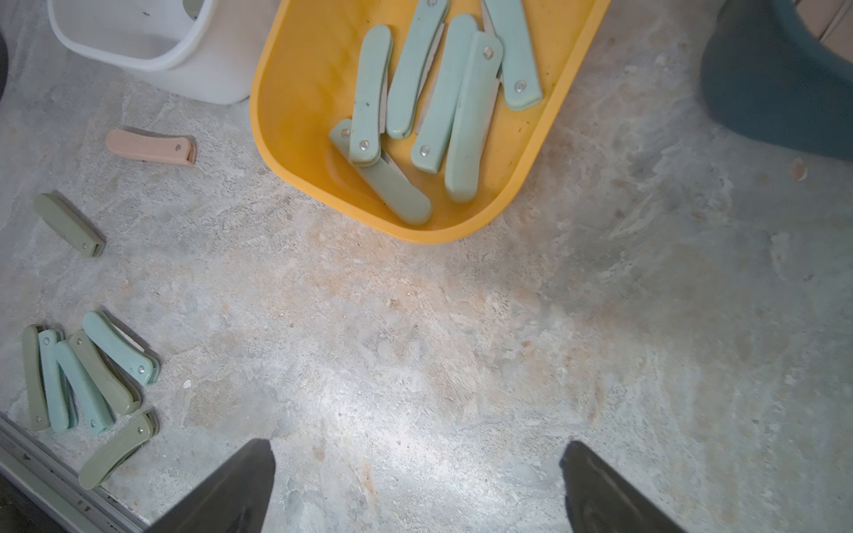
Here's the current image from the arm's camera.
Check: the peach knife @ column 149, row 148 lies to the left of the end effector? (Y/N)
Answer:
Y.
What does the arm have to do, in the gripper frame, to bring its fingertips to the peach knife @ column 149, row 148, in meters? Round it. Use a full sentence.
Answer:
The TCP reaches the peach knife @ column 149, row 148 after a tool-frame translation of 0.25 meters to the left, 0.07 meters up and 0.24 meters forward.
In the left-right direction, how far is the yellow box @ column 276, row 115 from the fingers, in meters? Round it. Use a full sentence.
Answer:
The left-right offset of the yellow box @ column 276, row 115 with respect to the end effector is 0.09 meters to the left.
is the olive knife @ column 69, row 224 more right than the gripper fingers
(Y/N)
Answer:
N.
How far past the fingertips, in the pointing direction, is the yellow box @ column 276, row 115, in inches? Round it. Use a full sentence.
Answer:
The remaining forward travel before the fingers are even with the yellow box @ column 276, row 115 is 6 inches.
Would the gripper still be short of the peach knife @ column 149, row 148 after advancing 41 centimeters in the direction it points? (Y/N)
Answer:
N.
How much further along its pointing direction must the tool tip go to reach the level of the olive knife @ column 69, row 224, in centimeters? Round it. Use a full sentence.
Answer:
The approach depth from the fingertips to the olive knife @ column 69, row 224 is about 24 centimeters.
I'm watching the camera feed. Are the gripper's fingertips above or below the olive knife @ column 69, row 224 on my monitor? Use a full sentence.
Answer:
In the picture, the gripper's fingertips are below the olive knife @ column 69, row 224.
